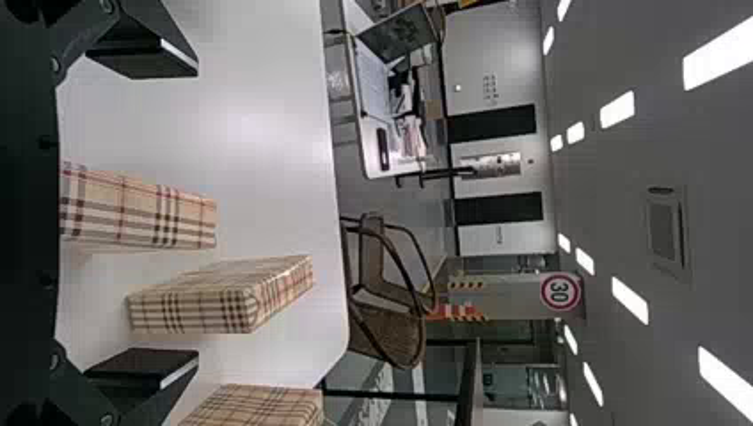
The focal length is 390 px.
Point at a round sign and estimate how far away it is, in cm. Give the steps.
Location: (560, 286)
Edges: (542, 293), (581, 293)
Size in pixels = 581 - 542 = 39 px
Physical size ≈ 43.5 cm
Depth = focal length · physical size / size in pixels = 390 · 43.5 / 39 = 435.0 cm
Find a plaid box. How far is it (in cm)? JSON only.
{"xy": [226, 297], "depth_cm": 25.8}
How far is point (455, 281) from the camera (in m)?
8.12
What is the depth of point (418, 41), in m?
1.42
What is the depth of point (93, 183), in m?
0.17
